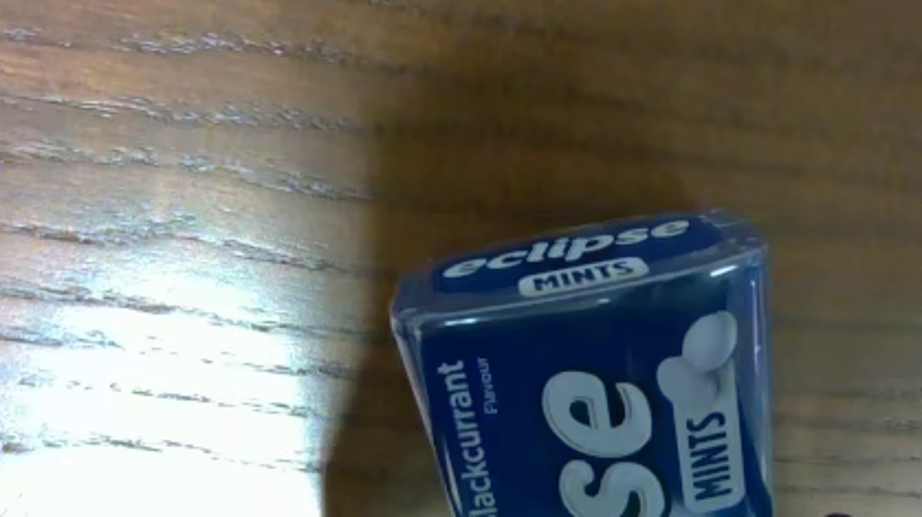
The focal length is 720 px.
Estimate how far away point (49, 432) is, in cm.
9.4
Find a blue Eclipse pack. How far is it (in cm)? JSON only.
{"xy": [584, 333], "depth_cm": 7.1}
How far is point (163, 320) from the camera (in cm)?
9.1
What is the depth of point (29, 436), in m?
0.094
